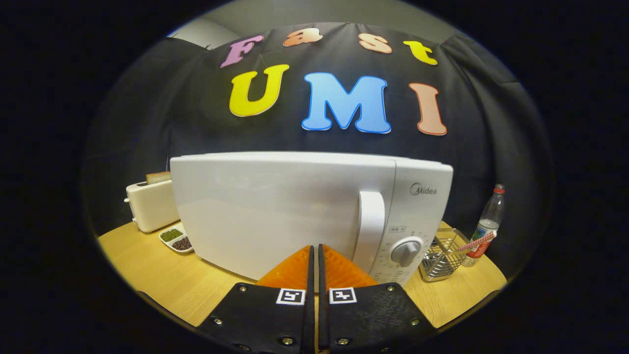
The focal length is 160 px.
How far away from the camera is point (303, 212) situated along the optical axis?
0.470 feet

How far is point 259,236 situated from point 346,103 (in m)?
0.574

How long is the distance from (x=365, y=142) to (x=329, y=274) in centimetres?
53.4

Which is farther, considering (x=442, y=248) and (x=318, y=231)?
(x=442, y=248)

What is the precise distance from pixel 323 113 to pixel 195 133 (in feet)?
2.132

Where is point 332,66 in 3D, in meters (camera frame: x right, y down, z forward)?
(0.055, -0.569, 0.509)

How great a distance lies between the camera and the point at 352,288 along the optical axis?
2.69 inches

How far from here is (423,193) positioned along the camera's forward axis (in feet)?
0.411

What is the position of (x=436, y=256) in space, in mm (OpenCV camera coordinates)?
(242, 173, 235)

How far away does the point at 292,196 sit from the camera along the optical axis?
5.53 inches

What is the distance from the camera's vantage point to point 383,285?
67 mm

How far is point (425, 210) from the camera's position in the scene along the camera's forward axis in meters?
0.130

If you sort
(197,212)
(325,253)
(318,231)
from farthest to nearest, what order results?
1. (197,212)
2. (318,231)
3. (325,253)

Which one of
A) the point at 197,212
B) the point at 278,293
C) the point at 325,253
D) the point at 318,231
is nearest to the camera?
the point at 278,293

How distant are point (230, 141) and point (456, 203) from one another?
102.7 centimetres

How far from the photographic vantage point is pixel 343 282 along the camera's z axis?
8.2cm

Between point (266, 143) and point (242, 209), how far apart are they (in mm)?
492

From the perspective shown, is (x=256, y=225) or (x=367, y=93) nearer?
(x=256, y=225)

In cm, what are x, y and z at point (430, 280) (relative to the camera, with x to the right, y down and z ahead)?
(20.5, 20.6, 18.6)

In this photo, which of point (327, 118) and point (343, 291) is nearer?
point (343, 291)

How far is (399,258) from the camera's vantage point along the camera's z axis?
142 mm

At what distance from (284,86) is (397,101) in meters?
0.463

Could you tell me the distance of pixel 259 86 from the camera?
1.809 feet
